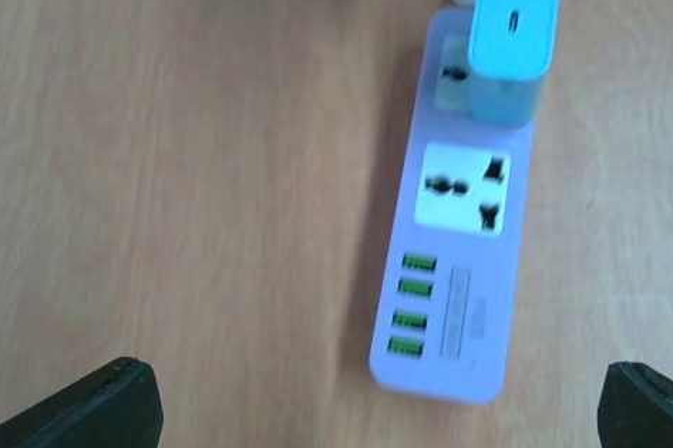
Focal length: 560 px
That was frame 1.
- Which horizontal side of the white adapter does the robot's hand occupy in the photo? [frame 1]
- left
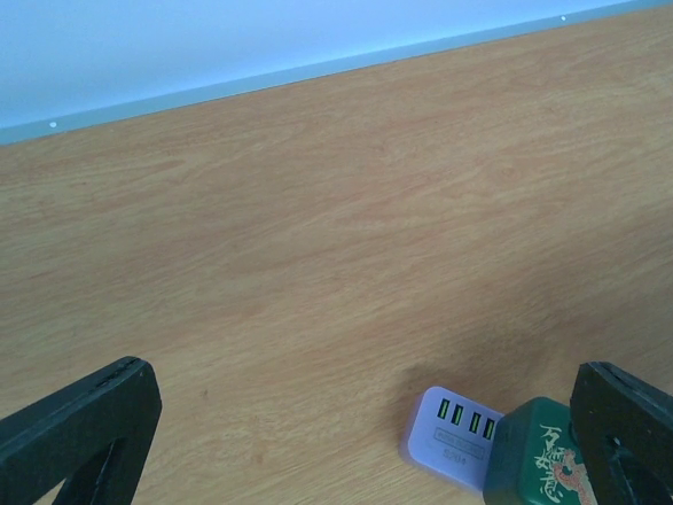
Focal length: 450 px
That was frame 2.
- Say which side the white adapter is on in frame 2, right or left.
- right
